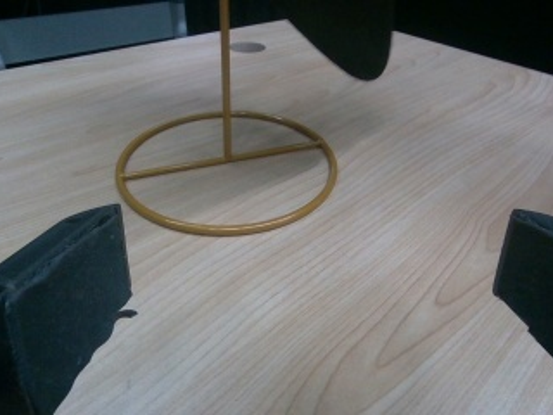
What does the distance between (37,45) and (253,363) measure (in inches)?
65.58

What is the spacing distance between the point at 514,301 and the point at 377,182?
18.7 centimetres

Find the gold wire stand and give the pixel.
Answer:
(225, 170)

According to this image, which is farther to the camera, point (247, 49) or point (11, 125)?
point (247, 49)

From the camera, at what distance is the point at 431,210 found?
24.5 cm

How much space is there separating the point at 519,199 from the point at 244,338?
214 mm

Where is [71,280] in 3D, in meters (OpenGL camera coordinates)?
(-0.036, -0.013, -0.066)

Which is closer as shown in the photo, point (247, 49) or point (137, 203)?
point (137, 203)

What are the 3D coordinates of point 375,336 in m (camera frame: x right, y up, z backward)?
(0.045, -0.059, -0.170)

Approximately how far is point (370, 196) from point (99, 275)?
0.677 ft

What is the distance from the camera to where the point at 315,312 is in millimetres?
179

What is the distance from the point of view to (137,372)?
0.15 meters

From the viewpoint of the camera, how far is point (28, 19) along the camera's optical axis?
1333mm

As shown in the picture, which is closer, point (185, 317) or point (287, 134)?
point (185, 317)

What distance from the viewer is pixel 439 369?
6.26 inches

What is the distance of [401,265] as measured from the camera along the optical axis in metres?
0.20

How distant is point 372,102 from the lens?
0.38m

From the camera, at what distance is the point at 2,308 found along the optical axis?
0.05 meters
